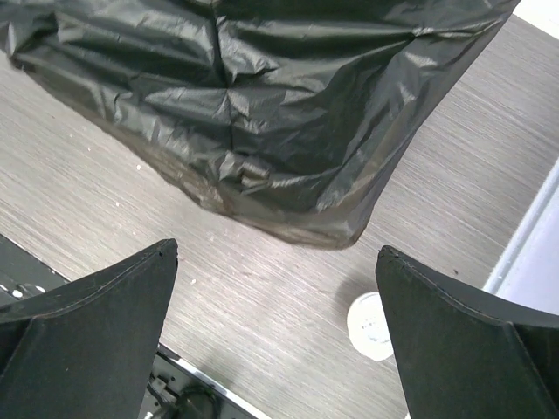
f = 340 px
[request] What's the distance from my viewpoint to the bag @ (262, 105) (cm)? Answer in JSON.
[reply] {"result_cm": 18.4}
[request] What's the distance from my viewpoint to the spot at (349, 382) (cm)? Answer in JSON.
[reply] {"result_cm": 47.6}
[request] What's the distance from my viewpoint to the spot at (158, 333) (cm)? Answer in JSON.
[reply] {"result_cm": 13.0}
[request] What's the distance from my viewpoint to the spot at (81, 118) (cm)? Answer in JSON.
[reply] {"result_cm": 51.0}
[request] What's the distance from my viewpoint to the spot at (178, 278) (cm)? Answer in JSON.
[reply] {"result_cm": 48.9}
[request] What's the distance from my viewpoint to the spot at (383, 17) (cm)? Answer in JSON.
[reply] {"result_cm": 16.6}
